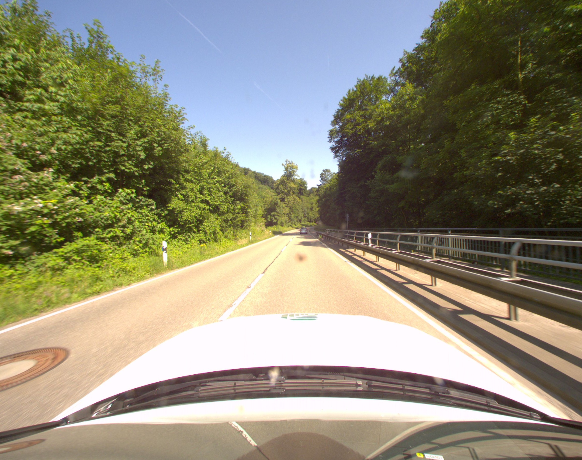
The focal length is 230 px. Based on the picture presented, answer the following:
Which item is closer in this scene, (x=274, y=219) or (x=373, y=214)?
(x=373, y=214)

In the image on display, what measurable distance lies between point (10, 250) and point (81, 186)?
12.1ft

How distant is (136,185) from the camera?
1172 centimetres

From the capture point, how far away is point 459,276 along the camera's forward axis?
396cm

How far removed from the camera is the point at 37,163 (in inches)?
279

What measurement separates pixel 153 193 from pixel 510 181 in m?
16.7

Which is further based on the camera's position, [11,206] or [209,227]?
[209,227]

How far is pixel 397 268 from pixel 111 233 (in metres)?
10.4

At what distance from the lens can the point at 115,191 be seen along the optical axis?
959 cm

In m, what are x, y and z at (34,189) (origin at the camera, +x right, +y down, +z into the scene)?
(-6.91, -1.07, 6.26)

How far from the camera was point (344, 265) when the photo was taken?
9231 millimetres

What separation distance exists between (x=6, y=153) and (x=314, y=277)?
8.96 m

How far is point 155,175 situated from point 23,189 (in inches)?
295

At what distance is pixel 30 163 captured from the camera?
6221mm

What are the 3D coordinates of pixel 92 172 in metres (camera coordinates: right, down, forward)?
(-7.21, -2.08, 8.40)

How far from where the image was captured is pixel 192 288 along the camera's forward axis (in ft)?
19.8

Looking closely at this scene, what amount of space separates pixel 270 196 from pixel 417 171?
56262mm

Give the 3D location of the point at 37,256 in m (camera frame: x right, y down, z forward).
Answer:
(-6.58, 0.68, 6.05)

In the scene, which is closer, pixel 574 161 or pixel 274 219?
pixel 574 161

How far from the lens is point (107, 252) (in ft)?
24.0

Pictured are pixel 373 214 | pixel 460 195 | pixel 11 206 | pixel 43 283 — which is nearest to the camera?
pixel 43 283

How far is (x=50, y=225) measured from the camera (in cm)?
587

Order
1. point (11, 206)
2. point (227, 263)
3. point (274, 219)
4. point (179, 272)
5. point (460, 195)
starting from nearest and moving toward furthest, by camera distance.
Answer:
point (11, 206), point (179, 272), point (227, 263), point (460, 195), point (274, 219)
